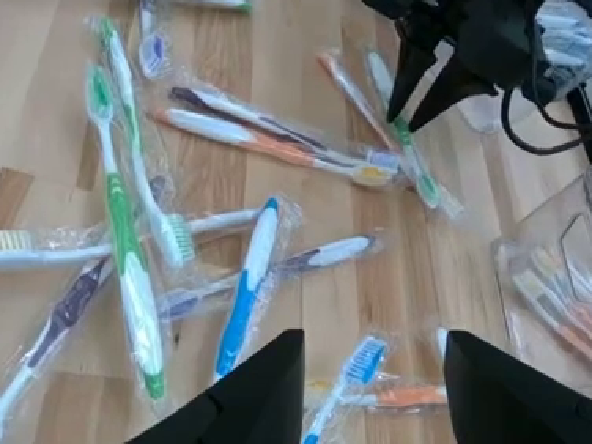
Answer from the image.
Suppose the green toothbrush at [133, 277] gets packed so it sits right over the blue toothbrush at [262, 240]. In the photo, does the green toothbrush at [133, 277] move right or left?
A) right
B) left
A)

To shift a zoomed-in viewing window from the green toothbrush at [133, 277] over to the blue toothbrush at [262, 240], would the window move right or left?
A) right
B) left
A)

